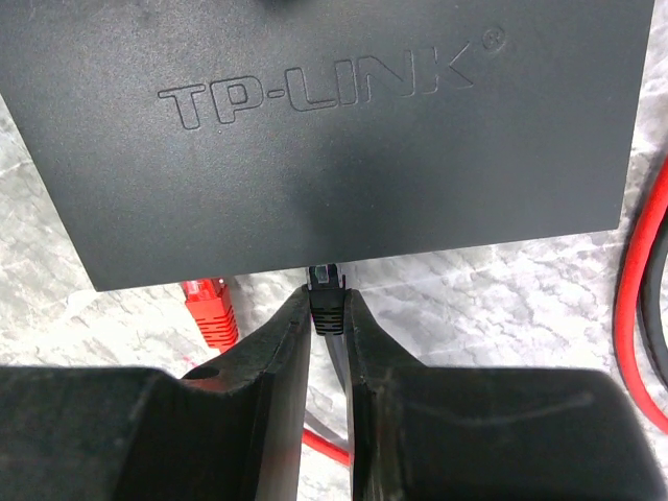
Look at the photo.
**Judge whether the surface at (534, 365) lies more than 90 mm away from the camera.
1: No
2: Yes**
2

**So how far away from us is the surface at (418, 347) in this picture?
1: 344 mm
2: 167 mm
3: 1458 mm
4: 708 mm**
2

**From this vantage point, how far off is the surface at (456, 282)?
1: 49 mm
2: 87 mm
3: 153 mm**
3

